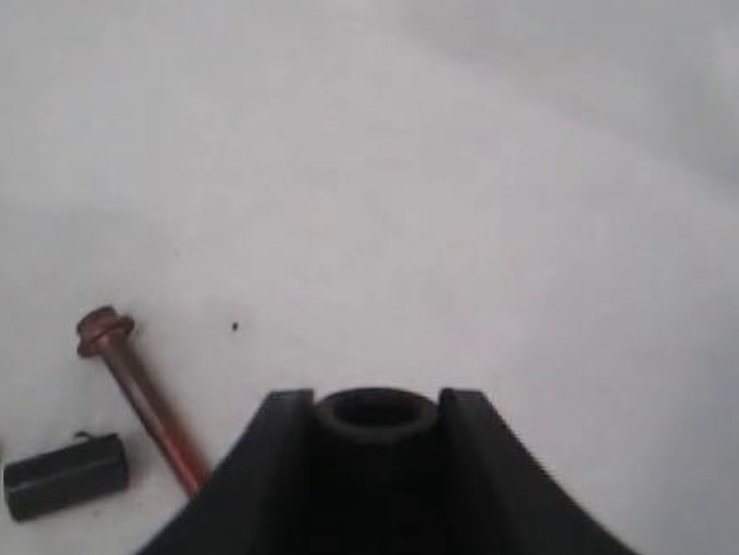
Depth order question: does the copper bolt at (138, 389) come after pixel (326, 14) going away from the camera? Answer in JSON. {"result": false}
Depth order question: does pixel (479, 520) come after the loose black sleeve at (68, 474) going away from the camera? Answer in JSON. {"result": false}
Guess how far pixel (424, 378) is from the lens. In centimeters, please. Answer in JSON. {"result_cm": 29.2}
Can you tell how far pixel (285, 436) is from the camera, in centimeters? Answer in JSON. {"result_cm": 10.1}
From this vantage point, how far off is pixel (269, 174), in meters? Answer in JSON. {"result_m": 0.319}
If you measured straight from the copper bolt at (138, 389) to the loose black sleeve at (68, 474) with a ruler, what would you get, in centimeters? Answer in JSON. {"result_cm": 3.2}
